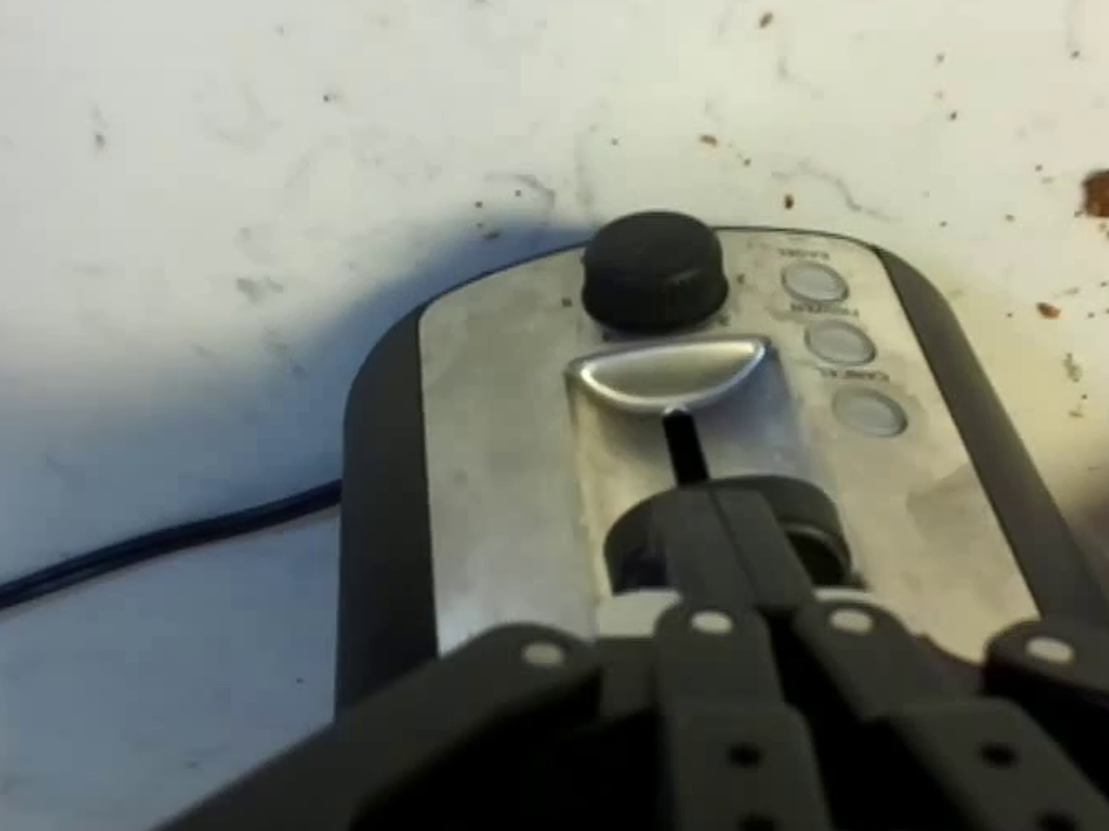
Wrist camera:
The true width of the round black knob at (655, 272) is 2.7cm.
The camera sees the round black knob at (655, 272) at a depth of 23.0cm.
